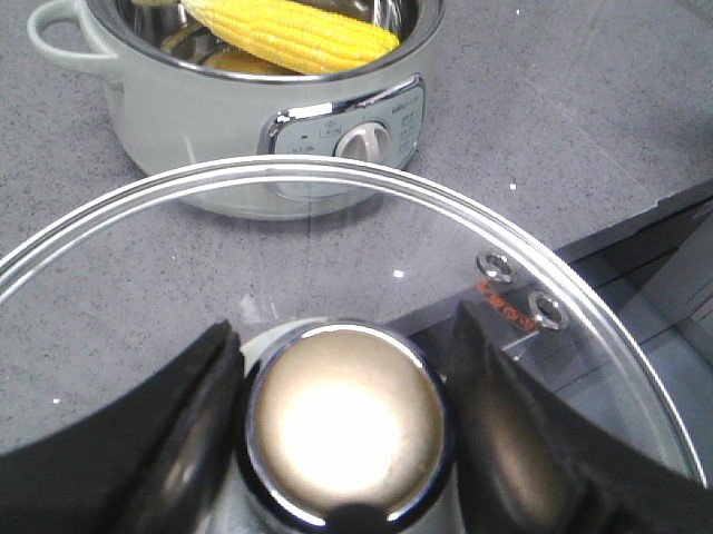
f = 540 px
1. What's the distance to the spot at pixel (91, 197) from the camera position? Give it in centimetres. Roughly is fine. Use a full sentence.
The estimated depth of the spot at pixel (91, 197) from the camera is 41 cm.
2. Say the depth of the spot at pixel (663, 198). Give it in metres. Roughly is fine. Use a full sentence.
Relative to the camera, the spot at pixel (663, 198) sits at a depth of 0.47 m.
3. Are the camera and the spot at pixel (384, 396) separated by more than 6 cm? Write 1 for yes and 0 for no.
1
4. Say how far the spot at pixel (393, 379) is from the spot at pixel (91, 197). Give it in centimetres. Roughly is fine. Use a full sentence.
The straight-line distance between the spot at pixel (393, 379) and the spot at pixel (91, 197) is 37 cm.
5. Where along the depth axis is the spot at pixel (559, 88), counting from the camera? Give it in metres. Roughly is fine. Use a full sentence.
The spot at pixel (559, 88) has a depth from the camera of 0.56 m.
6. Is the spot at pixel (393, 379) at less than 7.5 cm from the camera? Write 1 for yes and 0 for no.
0
